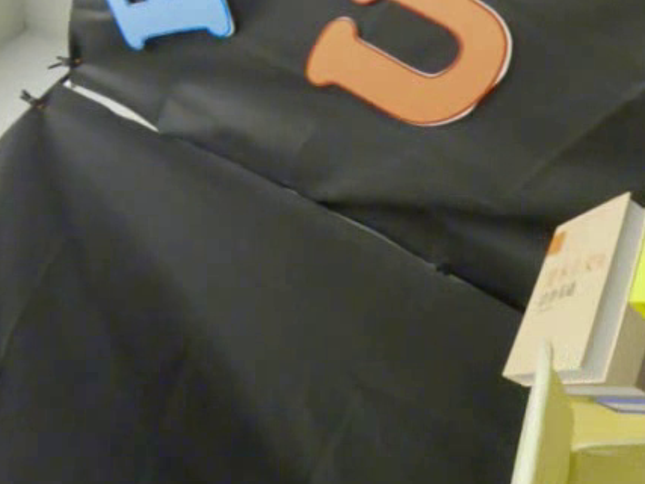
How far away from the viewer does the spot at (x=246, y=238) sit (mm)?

1017

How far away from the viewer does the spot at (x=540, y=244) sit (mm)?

842

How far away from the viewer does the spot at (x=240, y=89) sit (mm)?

943

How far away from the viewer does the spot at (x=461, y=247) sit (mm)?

958

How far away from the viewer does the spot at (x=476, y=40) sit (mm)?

636

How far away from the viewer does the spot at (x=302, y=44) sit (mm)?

799

